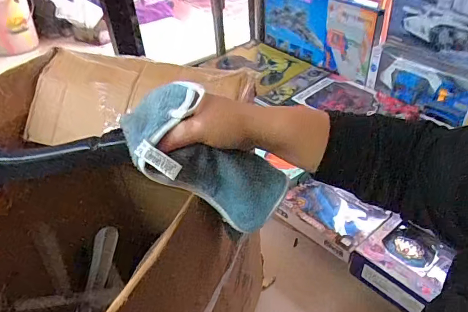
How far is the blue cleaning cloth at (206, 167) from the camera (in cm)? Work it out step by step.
Edge pixels: (142, 99), (262, 226)
Actual size ≈ 18.8 cm
Apparent size = sqrt((262 - 142)^2 + (226 - 99)^2) = 175 px
Focal length ≈ 380 px
Distance = focal length * actual size / apparent size = 380 * 18.8 / 175 = 40.8 cm
